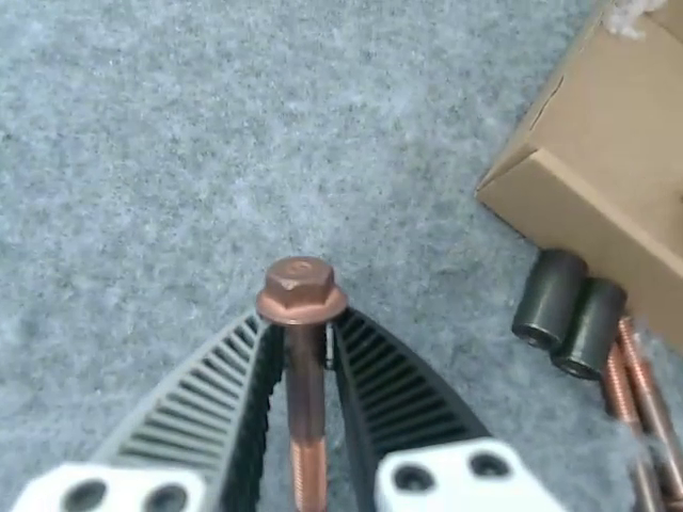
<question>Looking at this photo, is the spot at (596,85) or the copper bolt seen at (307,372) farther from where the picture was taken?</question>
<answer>the spot at (596,85)</answer>
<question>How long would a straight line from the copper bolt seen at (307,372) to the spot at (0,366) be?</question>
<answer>95 millimeters</answer>
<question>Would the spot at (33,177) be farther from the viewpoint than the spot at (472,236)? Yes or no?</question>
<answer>no</answer>
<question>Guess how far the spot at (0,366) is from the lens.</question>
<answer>142 millimeters</answer>
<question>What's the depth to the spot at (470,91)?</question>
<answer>209 millimeters</answer>
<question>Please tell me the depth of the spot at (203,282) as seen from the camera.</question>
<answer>161 millimeters</answer>
